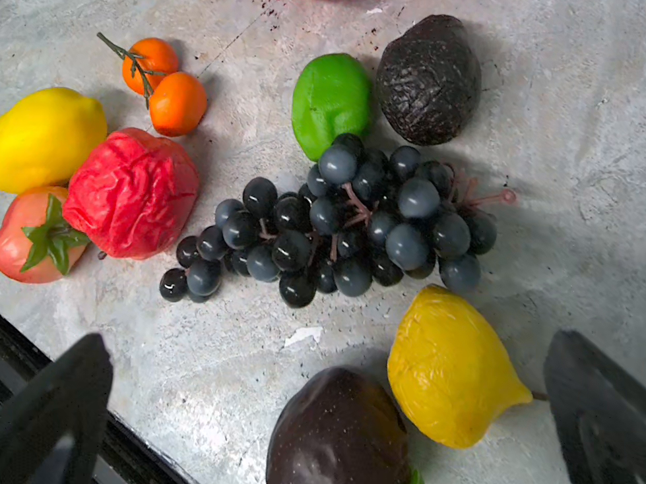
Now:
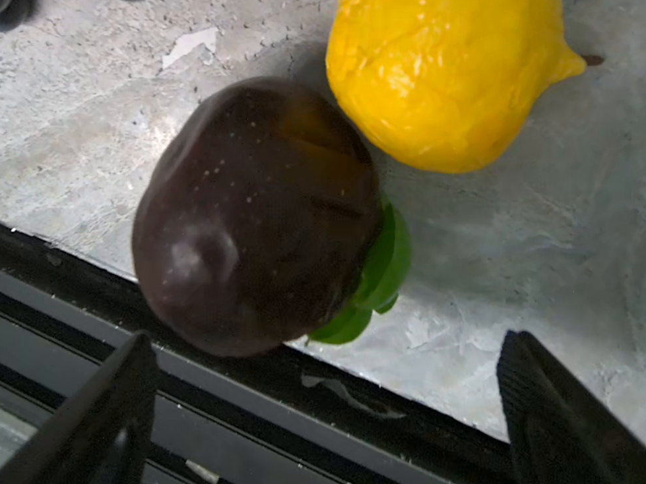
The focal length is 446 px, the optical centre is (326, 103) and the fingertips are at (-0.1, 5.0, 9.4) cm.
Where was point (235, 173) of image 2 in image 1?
[340, 413]
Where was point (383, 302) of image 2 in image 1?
out of view
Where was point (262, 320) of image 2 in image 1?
out of view
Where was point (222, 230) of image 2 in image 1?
[328, 446]
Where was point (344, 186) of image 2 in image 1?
[391, 439]
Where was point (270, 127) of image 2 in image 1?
[357, 394]
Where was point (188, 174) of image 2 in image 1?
[314, 411]
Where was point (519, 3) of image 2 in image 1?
[476, 353]
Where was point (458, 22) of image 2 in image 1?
[450, 357]
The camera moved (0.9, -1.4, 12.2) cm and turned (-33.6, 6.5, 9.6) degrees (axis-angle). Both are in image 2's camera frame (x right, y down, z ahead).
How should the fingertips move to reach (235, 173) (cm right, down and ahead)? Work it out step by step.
Same point in image 1: (340, 413)
Lens distortion: small, but non-square pixels can throw off triangulation
Estimated depth ≈ 8.7 cm
Right of the camera = (x − centre x) × depth / focal length = (235 − 326) × 8.7 / 446 = -1.8 cm
Down from the camera = (y − centre y) × depth / focal length = (173 − 103) × 8.7 / 446 = 1.4 cm
Offset = (right, down, depth) − fingertips = (-1.8, 1.4, 8.7) − (-0.1, 5.0, 9.4) = (-1.7, -3.6, -0.7) cm
If I closed now, would that point be between the fingertips? no
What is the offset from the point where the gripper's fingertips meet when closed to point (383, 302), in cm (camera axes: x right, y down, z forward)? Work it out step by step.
Same point in image 1: out of view, so can't triangulate
Estimated depth ≈ 10.2 cm
Right of the camera ≈ 1.3 cm
Down from the camera ≈ 4.3 cm
Offset = (right, down, depth) − fingertips = (1.3, 4.3, 10.2) − (-0.1, 5.0, 9.4) = (1.4, -0.7, 0.8) cm
If I closed now, would that point be between the fingertips? maybe
